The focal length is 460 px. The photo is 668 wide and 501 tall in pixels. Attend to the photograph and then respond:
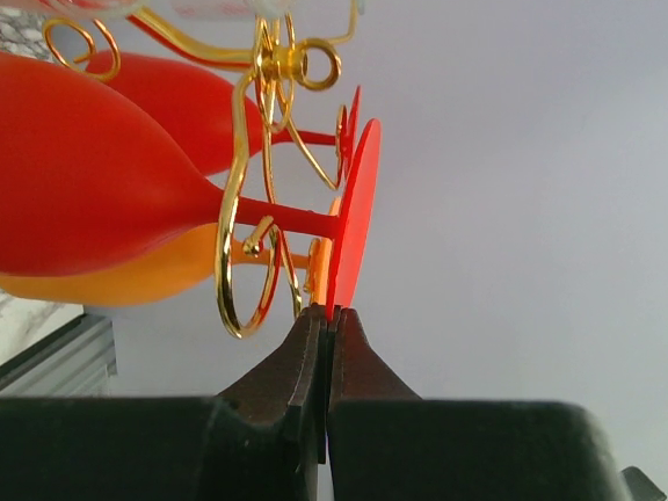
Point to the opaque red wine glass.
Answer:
[81, 194]

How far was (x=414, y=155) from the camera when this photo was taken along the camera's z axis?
474mm

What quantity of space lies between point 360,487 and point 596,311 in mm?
542

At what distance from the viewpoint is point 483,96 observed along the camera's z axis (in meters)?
0.44

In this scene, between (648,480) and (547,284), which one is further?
(547,284)

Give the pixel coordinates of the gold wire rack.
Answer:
(233, 205)

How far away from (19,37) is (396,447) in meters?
0.55

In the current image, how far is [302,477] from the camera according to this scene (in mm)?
63

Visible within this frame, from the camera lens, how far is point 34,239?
11.4 centimetres

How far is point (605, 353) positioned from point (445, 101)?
334 mm

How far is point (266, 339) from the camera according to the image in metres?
0.58

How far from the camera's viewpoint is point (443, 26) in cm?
43.1

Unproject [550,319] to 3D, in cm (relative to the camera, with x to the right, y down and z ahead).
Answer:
(24.4, 7.8, 50.0)

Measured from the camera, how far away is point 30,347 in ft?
1.67

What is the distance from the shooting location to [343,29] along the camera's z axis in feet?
1.47

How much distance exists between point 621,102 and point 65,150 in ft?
1.54

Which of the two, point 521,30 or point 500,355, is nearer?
point 521,30

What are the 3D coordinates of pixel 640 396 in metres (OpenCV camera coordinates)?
(0.356, 0.169, 0.506)

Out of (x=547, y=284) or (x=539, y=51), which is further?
(x=547, y=284)
